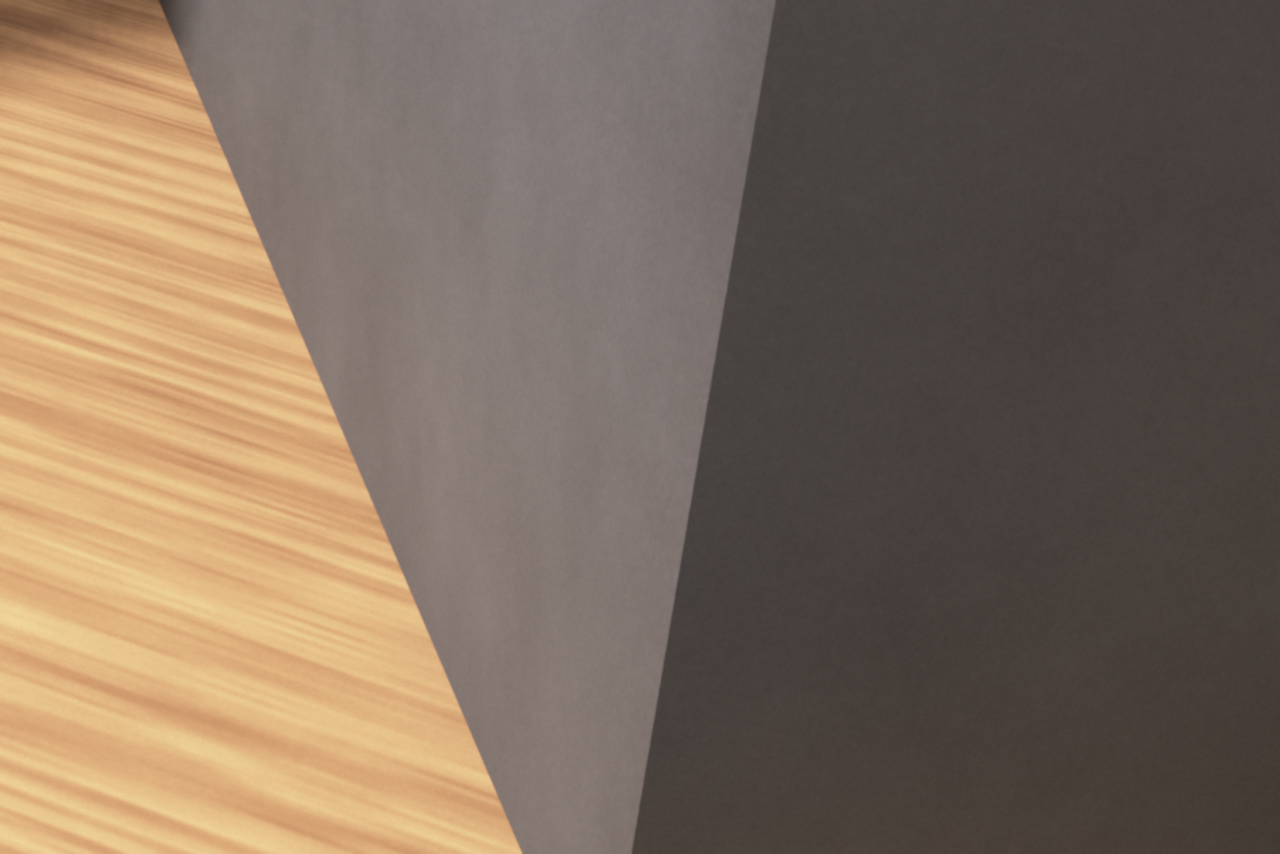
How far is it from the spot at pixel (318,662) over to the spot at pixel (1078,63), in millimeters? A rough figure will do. 169
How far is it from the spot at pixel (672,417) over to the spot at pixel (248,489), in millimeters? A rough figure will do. 157
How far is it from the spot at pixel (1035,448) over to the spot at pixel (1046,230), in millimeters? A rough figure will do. 29
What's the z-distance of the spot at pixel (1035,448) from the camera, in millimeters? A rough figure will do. 306
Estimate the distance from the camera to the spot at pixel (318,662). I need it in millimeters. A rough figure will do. 397
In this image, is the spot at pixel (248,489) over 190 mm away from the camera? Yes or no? yes
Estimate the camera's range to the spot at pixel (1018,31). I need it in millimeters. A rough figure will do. 277
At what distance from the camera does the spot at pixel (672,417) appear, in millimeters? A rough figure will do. 299
